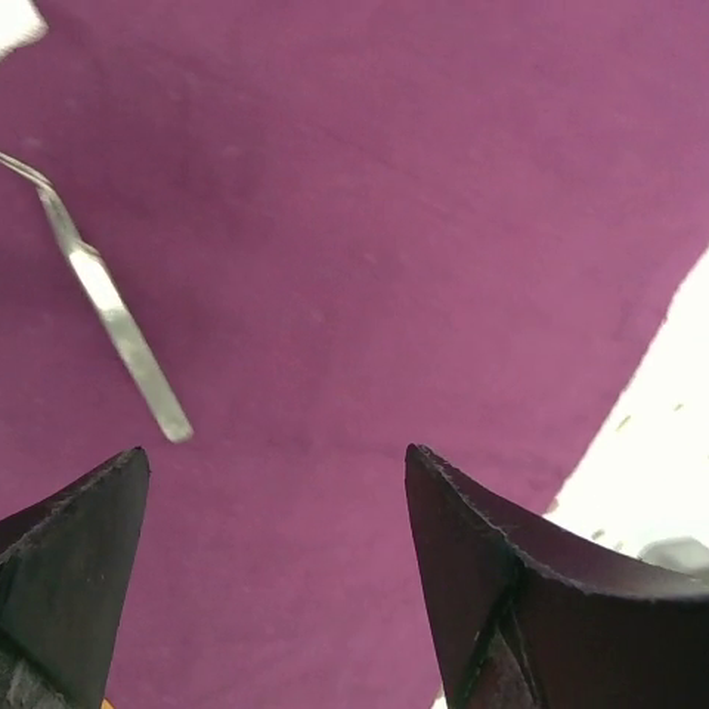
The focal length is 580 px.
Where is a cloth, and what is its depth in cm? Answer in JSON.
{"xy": [386, 225], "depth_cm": 22.5}
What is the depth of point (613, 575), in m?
0.068
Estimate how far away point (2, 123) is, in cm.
15.6
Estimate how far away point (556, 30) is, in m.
0.222
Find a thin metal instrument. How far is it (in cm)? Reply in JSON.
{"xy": [84, 259], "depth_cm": 17.9}
